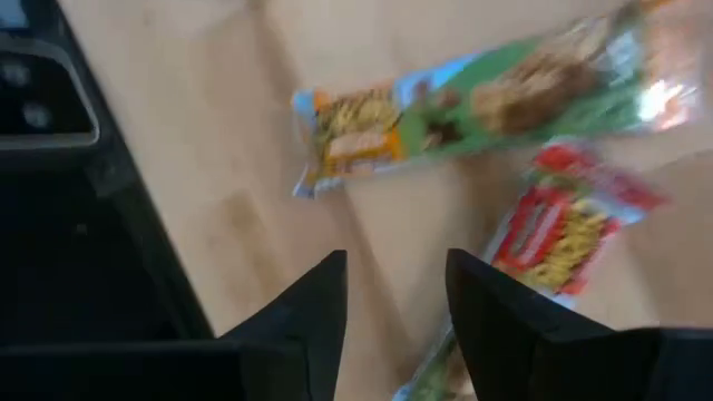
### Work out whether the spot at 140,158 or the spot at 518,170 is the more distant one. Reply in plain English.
The spot at 140,158, by depth.

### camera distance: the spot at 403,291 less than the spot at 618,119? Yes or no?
no

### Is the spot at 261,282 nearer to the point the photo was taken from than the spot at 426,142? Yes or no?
no

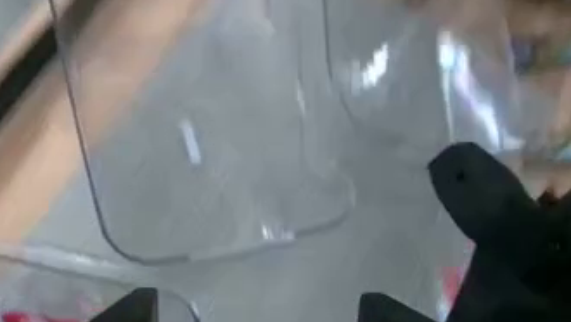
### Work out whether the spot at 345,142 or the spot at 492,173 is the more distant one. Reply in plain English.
The spot at 345,142, by depth.

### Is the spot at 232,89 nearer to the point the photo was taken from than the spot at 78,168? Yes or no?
no

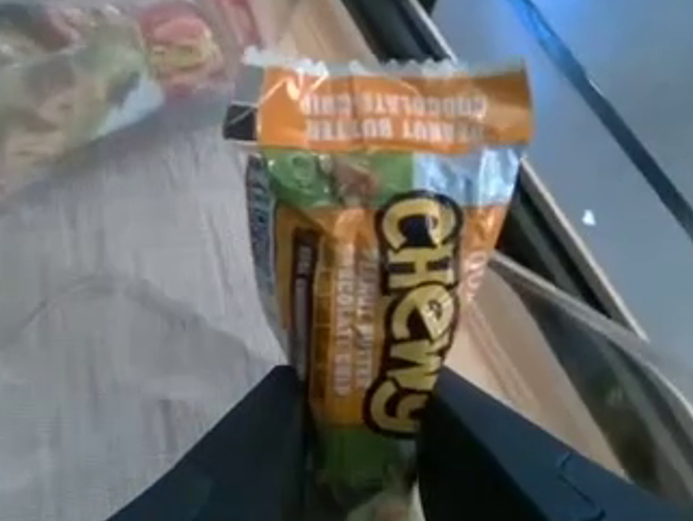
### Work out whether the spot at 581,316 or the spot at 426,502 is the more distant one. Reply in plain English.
The spot at 581,316, by depth.

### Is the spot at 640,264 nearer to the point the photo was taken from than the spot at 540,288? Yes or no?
no

